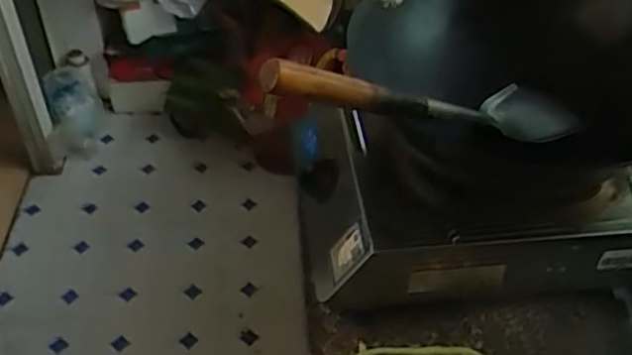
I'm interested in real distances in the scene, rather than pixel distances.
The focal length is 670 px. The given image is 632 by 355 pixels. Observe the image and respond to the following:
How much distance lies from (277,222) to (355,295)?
1.097m

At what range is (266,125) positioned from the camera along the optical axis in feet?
5.954

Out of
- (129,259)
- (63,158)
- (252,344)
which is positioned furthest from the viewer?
(63,158)

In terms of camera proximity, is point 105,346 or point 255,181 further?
point 255,181

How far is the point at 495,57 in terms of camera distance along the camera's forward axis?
771 mm

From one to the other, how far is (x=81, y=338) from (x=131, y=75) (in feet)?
2.778

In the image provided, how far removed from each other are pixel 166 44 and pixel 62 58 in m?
0.337

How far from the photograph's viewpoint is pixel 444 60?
2.572ft

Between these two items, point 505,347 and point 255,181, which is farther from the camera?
point 255,181

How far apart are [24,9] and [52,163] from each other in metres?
0.429

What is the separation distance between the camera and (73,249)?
1.718m

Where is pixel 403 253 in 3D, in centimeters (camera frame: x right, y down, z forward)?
(8.4, 7.2, 63.5)

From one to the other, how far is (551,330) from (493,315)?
0.061m

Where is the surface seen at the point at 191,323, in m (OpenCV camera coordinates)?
(-0.293, 0.344, 1.568)

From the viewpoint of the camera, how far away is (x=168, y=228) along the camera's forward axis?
70.24 inches

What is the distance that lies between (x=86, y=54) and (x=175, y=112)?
340 mm

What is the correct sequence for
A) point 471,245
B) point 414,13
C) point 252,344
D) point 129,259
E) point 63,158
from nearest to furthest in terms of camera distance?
point 471,245 < point 414,13 < point 252,344 < point 129,259 < point 63,158

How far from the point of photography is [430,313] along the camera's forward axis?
707mm

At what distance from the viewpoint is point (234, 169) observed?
1.926 m

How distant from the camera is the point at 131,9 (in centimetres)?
190.4

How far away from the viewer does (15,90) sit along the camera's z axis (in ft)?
5.865

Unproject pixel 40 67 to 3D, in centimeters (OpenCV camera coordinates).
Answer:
(-77.2, -30.6, 186.1)

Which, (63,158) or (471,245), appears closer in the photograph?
(471,245)
